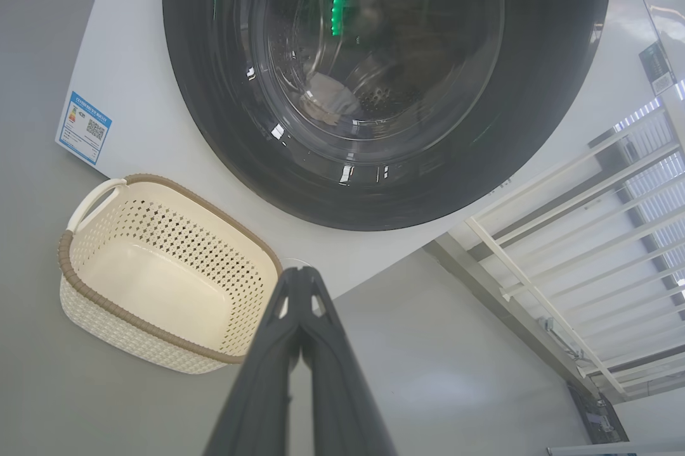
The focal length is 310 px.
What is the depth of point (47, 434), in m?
0.306
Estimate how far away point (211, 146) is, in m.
0.417
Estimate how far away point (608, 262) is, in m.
1.259
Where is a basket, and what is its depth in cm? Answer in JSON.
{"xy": [169, 279], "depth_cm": 51.8}
